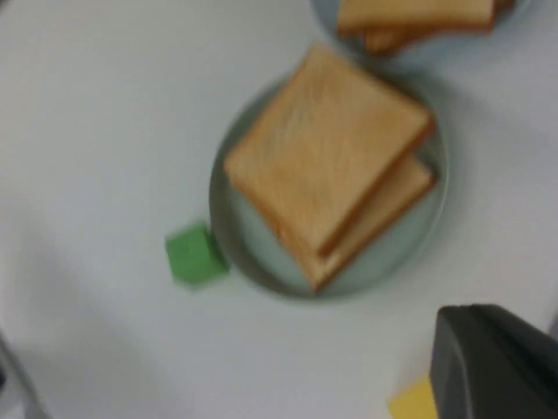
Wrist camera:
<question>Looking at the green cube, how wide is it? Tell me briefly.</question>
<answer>1.5 inches or so.</answer>
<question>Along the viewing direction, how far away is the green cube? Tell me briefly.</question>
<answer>Roughly 15.9 inches.</answer>
